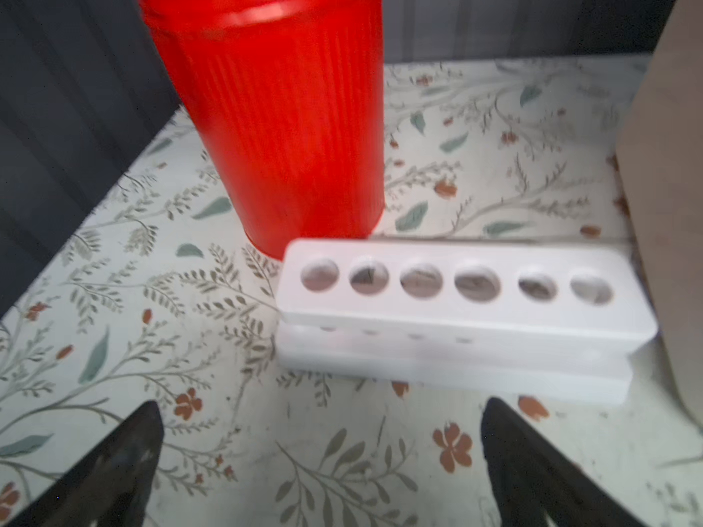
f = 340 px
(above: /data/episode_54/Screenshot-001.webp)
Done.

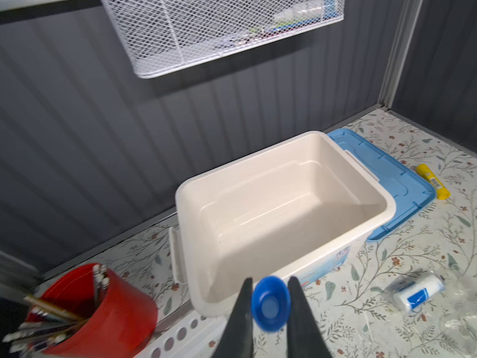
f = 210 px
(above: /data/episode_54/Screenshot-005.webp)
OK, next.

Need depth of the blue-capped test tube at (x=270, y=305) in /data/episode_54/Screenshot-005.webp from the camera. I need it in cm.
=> 8
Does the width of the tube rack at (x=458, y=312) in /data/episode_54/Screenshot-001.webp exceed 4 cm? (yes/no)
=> yes
